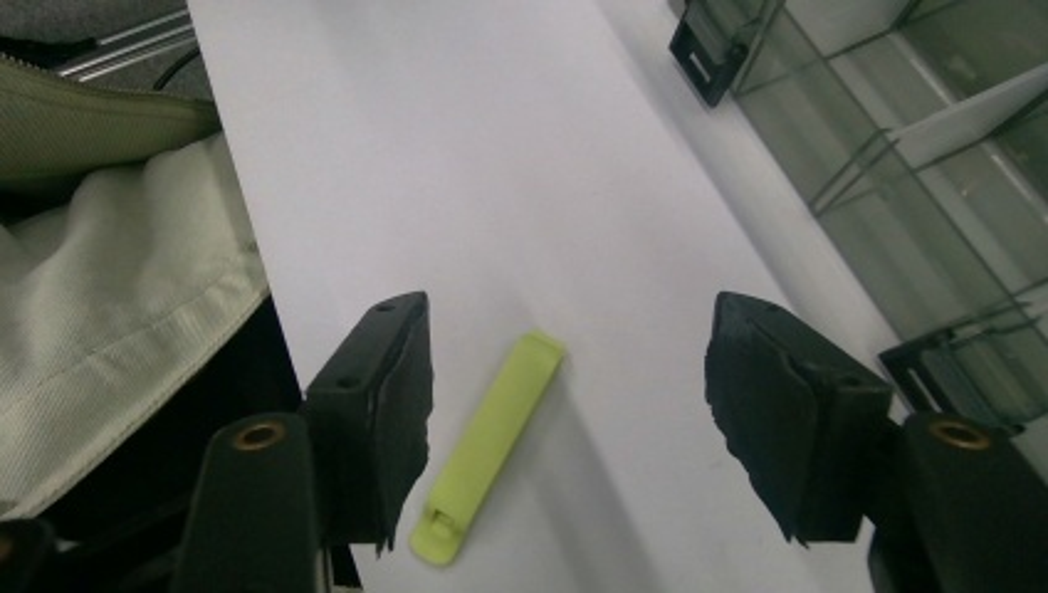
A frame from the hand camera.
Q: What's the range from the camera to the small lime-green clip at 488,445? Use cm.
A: 14.1 cm
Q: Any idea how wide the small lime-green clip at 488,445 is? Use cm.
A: 1.3 cm
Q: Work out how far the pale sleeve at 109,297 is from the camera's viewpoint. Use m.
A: 0.193 m
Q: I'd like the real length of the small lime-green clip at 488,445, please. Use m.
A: 0.068 m
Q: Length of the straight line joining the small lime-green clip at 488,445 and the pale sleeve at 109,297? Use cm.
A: 15.4 cm
